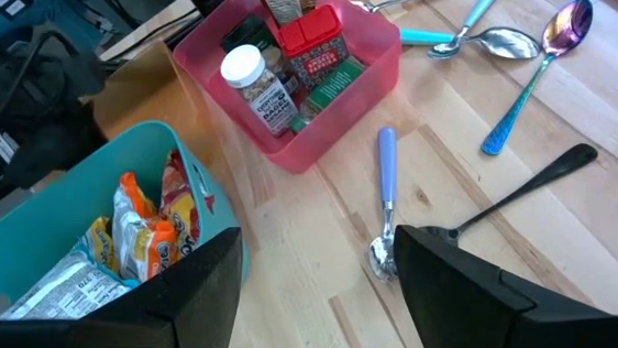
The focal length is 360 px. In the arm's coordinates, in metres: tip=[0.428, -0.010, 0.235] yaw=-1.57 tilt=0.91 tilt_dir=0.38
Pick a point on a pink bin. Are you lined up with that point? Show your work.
Pink bin: at (316, 143)
Going straight down, the gripper lands at: (423, 321)
Gap right in the image ≈ -0.077 m
Gap up in the image ≈ 0.175 m
Image right, in the arm's axes = (cos(yaw), sin(yaw)) = (cos(-1.57), sin(-1.57)) = (0.001, -1.000)
Image up, in the arm's axes = (-sin(yaw), cos(yaw)) = (1.000, 0.001)
Move = gap right × image right + gap up × image up = -0.077 × (0.001, -1.000) + 0.175 × (1.000, 0.001) = (0.175, 0.077) m
Goal = tip + move = (0.428, -0.010) + (0.175, 0.077) = (0.603, 0.067) m
Distance to move = √(0.175² + 0.077²) = 0.191 m
Lined up (within 0.02 m)? 0.191 ≥ 0.02, so no
